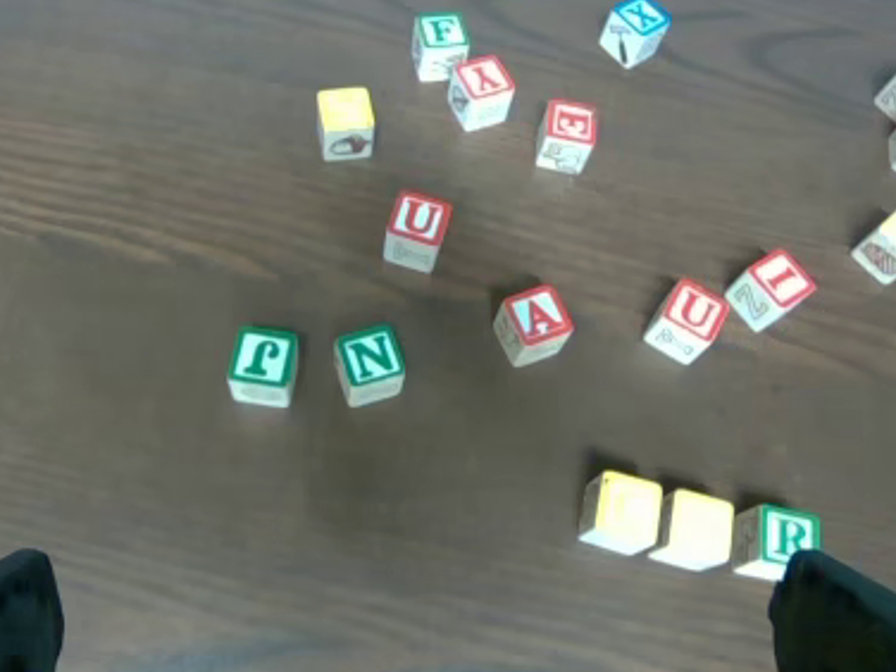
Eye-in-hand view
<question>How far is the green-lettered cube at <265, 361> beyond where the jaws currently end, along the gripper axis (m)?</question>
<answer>0.265 metres</answer>
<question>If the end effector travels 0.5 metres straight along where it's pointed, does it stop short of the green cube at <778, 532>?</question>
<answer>no</answer>
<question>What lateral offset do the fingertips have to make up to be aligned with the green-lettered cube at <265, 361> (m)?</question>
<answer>left by 0.071 metres</answer>
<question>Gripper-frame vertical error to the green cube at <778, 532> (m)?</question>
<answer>down by 0.182 metres</answer>
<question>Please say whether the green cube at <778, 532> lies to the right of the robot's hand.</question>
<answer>yes</answer>
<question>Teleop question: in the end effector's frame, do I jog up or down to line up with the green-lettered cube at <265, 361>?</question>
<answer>down</answer>
